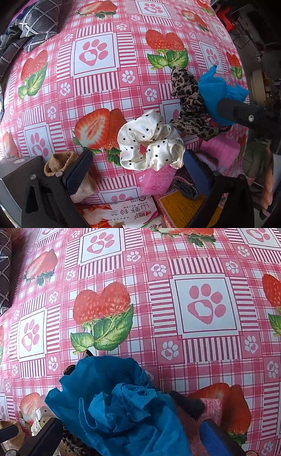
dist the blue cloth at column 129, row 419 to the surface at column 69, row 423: 4.5 centimetres
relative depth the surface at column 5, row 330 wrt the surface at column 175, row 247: 4.4 centimetres
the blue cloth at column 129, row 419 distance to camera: 8.9 centimetres
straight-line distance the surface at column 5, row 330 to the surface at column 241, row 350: 36.5 centimetres
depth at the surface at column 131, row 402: 9.5 centimetres
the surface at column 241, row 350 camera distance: 15.4 centimetres
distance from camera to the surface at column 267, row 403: 13.7 centimetres
